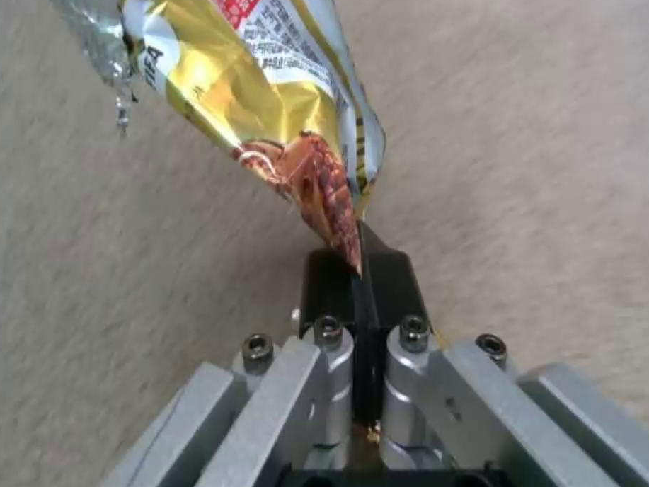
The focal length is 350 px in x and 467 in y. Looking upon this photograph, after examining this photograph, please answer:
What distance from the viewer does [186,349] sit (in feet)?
0.462

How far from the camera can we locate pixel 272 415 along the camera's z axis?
0.068 m

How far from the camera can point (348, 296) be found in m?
0.109

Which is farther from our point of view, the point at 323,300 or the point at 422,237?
the point at 422,237

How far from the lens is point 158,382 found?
135 millimetres

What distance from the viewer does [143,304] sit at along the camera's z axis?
145mm

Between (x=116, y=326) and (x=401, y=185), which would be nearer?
(x=116, y=326)

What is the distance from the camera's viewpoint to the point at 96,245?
0.152 metres

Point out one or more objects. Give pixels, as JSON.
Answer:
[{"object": "yellow wrapper", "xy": [263, 82]}]

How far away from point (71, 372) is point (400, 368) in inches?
5.06

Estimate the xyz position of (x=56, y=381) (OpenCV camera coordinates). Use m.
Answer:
(-0.105, 0.041, 0.132)

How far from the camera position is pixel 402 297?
0.109 meters

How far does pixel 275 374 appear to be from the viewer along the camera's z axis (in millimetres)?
78

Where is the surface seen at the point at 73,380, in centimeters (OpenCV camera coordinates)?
(-9.9, 4.0, 13.3)

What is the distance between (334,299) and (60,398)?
112 mm

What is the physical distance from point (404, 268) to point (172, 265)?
0.100 meters

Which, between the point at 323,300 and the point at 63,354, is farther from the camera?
the point at 63,354

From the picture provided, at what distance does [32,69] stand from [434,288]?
0.229 meters
